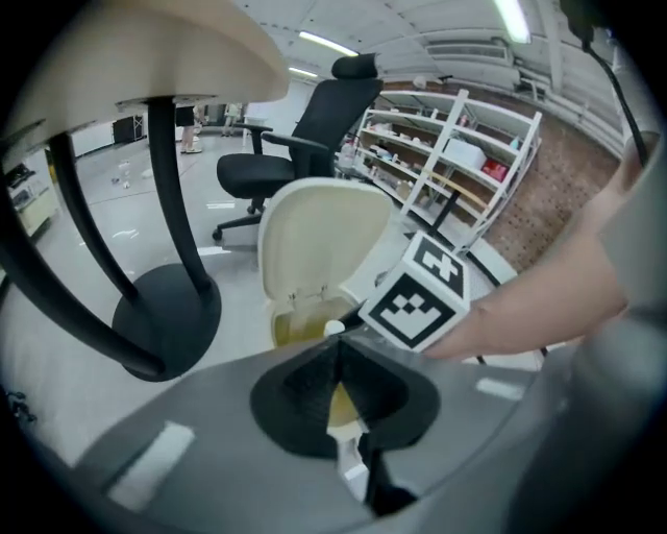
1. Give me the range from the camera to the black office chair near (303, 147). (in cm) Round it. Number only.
46
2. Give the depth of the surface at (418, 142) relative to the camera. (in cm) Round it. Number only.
179
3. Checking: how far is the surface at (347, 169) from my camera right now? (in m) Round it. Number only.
2.64
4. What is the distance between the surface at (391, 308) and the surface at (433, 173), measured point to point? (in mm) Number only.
1614
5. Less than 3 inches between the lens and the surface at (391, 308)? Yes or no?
No.
